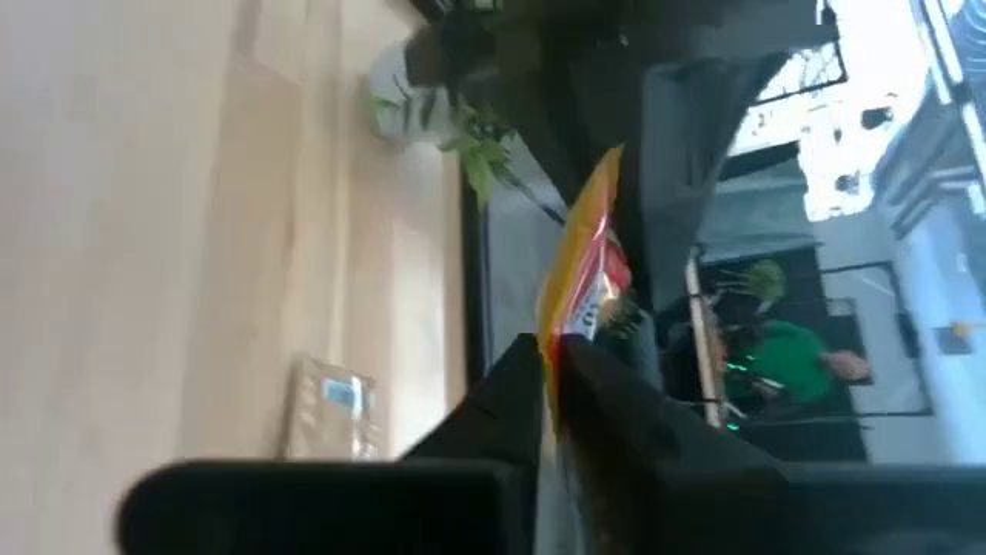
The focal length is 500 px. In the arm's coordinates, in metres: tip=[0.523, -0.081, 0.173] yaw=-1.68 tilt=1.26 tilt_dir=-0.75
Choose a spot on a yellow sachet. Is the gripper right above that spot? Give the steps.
Yellow sachet: pixel (586, 255)
Going straight down, the gripper lands at: (94, 433)
Error right in the image ≈ -0.003 m
Error up in the image ≈ 0.022 m
Image right, in the arm's axes = (cos(yaw), sin(yaw)) = (cos(-1.68), sin(-1.68)) = (-0.109, -0.994)
Image up, in the arm's axes = (-sin(yaw), cos(yaw)) = (0.994, -0.109)
Move = error right × image right + error up × image up = -0.003 × (-0.109, -0.994) + 0.022 × (0.994, -0.109) = (0.022, 0.001) m
Goal = tip + move = (0.523, -0.081) + (0.022, 0.001) = (0.545, -0.080) m
Length of the move = √(0.022² + 0.001²) = 0.022 m
Lined up (within 0.02 m)? 0.022 ≥ 0.02, so no
